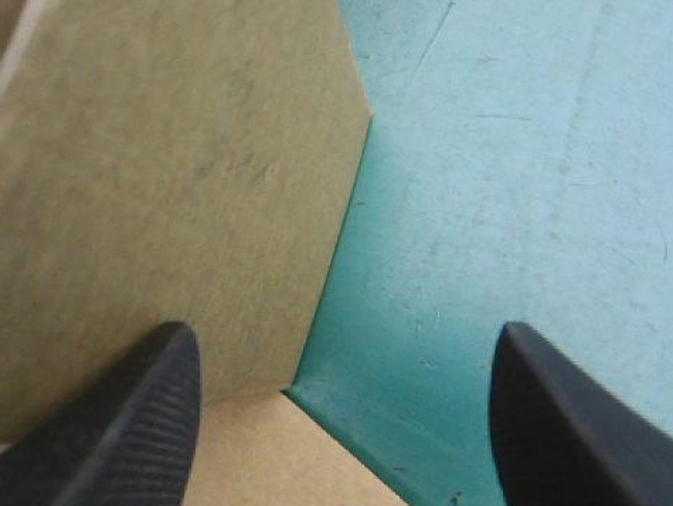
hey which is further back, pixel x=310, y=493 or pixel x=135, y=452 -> pixel x=310, y=493
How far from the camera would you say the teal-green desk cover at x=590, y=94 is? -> approximately 9.6 in
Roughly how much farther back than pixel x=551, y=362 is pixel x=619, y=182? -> approximately 5.3 in
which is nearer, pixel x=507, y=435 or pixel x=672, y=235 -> pixel x=507, y=435
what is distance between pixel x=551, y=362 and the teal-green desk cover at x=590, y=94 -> approximately 6.5 in
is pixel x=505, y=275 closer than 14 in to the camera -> yes
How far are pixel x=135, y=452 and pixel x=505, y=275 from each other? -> approximately 6.7 in
